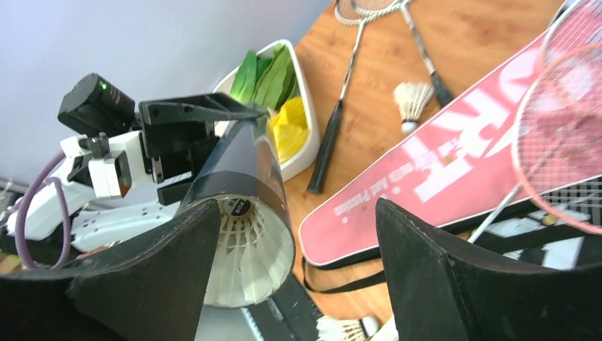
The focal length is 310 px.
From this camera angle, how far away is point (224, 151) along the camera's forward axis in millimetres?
215

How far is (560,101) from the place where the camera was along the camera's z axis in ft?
1.292

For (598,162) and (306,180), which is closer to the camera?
(598,162)

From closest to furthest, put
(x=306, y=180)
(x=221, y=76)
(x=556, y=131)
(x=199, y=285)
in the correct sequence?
(x=199, y=285) < (x=556, y=131) < (x=306, y=180) < (x=221, y=76)

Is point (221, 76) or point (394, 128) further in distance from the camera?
point (221, 76)

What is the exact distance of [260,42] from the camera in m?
0.816

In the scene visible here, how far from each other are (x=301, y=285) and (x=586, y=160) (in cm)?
44.2

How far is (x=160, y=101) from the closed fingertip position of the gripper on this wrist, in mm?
232

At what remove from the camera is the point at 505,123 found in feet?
1.394

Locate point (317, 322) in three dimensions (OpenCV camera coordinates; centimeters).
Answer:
(3.1, 23.8, 47.1)

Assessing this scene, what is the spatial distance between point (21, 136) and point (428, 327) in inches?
33.11

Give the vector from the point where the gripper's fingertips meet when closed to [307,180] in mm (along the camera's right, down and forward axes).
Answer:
(26, 7, 477)

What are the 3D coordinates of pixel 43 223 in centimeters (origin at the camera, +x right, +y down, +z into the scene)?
(-39.5, 8.5, 46.8)

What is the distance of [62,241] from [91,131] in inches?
10.82

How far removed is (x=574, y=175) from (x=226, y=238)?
421 mm

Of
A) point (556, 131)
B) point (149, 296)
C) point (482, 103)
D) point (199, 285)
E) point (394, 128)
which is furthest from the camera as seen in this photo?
point (394, 128)

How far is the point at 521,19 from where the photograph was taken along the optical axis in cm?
50.1

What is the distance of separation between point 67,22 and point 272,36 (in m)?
0.456

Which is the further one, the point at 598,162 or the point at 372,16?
the point at 372,16

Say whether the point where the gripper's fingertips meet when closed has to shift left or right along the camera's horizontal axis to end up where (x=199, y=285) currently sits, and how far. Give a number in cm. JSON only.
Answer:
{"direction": "left", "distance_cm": 3.3}

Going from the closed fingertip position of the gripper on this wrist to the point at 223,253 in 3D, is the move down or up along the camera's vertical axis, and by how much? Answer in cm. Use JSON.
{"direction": "down", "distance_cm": 2.8}

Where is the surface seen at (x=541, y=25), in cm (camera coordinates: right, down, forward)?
(38.7, -22.8, 48.0)

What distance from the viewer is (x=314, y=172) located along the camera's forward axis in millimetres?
599

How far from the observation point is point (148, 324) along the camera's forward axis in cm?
7.9

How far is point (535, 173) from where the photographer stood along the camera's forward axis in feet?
1.254

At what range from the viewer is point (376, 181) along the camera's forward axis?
0.500 m

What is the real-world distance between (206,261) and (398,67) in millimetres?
584
